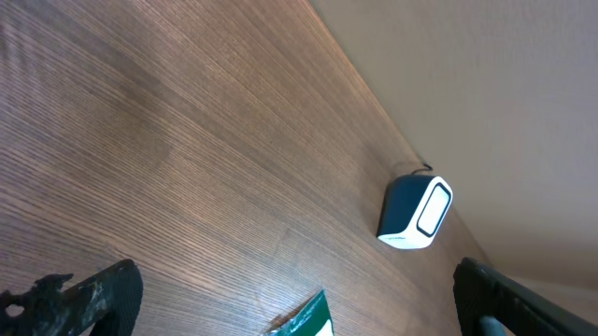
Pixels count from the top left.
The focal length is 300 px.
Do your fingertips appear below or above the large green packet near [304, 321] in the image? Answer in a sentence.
In the image, the fingertips are above the large green packet near [304, 321].
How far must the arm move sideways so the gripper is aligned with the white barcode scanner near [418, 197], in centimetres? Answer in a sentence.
Lining my fingers up with the white barcode scanner near [418, 197] takes a sideways move of 18.2 centimetres to the right.
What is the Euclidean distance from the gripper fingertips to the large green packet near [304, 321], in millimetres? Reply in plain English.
Straight-line range from the fingertips to the large green packet near [304, 321]: 317 millimetres.
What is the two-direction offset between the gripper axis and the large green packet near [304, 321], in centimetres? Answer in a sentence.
It's 0.6 centimetres to the right and 26.1 centimetres down in the gripper's frame.
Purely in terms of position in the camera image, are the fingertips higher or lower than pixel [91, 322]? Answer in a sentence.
The fingertips are higher in the camera image.
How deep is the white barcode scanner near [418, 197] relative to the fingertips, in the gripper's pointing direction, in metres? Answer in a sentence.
Along where the gripper points, the separation between its tips and the white barcode scanner near [418, 197] is 0.328 metres.
